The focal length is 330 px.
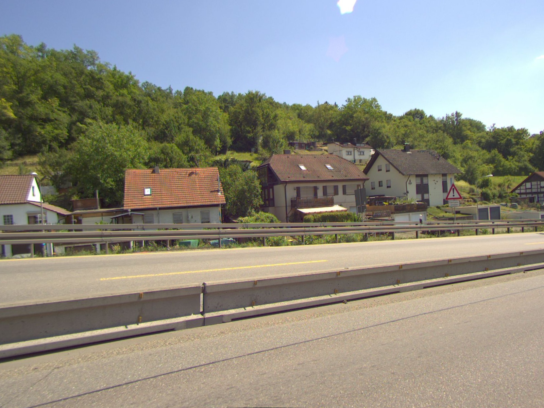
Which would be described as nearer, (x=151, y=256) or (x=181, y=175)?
(x=151, y=256)

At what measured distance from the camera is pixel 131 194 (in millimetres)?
35631

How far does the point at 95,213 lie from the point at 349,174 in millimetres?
31143

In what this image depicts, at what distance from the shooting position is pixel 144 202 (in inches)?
1386

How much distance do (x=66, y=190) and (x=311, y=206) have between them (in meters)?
31.5

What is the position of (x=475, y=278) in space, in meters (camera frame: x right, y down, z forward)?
(4.31, 1.52, 7.15)

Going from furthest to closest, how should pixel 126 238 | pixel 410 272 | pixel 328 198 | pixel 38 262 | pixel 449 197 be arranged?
pixel 328 198
pixel 449 197
pixel 126 238
pixel 38 262
pixel 410 272

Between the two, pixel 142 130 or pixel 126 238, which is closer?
pixel 126 238

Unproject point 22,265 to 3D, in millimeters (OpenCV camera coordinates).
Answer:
(-5945, 1397, 7878)

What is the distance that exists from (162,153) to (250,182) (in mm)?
16090

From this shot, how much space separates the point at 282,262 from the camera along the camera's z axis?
884 centimetres

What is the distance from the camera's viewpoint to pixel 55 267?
7.66m

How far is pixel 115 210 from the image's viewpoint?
37890 mm

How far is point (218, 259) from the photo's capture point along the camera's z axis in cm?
930

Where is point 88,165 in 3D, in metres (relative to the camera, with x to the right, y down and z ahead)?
(-23.40, -4.68, 42.42)

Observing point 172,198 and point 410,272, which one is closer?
point 410,272

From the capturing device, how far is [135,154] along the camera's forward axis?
4379cm

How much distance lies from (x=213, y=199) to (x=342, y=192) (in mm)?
16915

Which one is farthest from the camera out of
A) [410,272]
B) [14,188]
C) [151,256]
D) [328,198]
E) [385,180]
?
[385,180]

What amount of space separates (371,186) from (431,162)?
11.3 m

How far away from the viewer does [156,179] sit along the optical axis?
38.1 metres

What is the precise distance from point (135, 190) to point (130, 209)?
2.65m

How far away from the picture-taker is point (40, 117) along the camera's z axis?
66873 millimetres
